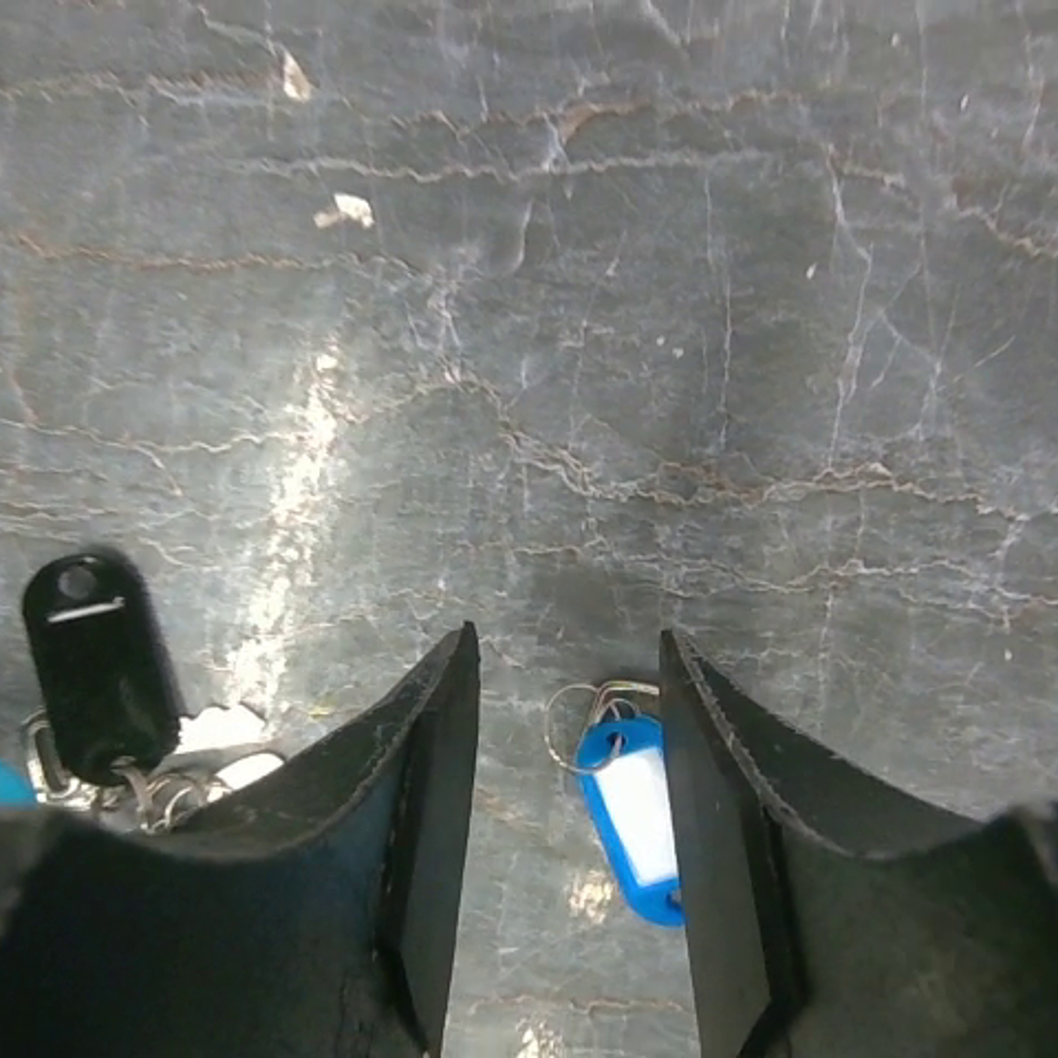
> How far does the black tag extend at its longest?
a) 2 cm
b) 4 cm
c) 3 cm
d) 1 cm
b)
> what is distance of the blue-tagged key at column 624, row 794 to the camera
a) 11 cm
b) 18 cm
b)
